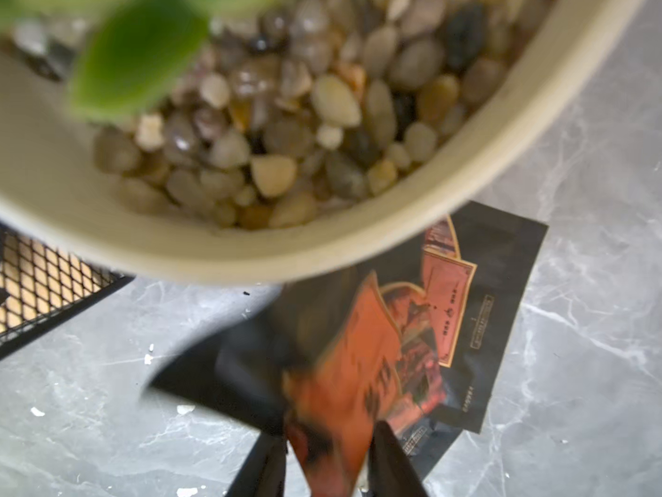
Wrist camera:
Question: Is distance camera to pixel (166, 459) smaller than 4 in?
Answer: nope

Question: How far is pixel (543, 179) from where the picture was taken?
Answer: Somewhere near 11.6 cm.

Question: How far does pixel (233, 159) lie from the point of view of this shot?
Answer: Roughly 4.6 cm.

